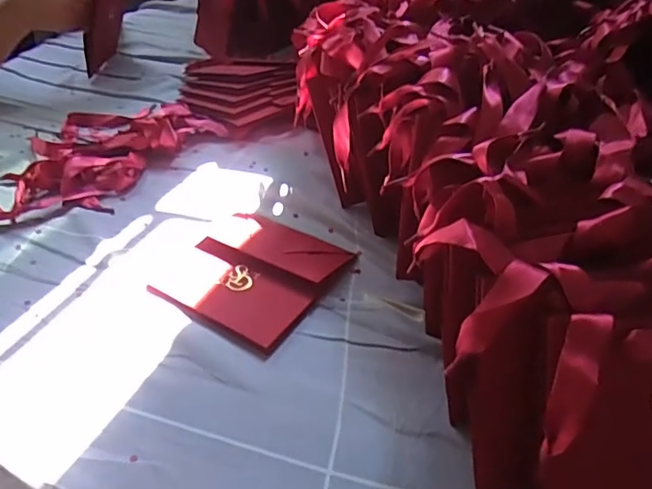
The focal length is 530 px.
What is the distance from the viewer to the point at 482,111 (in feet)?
1.308

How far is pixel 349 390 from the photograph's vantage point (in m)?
0.389

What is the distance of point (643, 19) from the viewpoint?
70.9 cm

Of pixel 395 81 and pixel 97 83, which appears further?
pixel 97 83

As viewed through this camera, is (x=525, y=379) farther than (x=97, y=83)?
No

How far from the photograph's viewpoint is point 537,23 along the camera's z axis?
3.601 ft

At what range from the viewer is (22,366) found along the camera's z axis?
0.411 m

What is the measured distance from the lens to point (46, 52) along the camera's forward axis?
0.984 m

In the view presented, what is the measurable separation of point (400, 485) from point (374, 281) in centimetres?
18.5

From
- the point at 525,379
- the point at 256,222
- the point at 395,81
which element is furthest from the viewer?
the point at 256,222

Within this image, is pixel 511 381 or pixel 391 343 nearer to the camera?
pixel 511 381

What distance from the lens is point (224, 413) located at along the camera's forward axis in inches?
14.89

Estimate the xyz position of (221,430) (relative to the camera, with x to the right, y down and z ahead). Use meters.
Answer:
(-0.073, 0.130, 0.368)

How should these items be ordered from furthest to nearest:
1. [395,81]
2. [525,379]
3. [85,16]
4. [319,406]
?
1. [85,16]
2. [395,81]
3. [319,406]
4. [525,379]

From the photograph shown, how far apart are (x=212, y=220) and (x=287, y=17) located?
52.8 cm

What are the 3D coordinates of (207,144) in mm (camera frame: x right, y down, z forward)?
(-153, -129, 684)

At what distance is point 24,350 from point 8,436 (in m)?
0.084

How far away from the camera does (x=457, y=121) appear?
404 millimetres

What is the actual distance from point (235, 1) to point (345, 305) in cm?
64.0

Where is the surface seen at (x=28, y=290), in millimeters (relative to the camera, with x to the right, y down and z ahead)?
(-269, 41, 475)

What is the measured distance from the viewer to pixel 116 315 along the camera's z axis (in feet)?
1.486

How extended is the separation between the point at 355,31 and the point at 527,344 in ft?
1.199

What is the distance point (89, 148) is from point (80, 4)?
0.307 metres
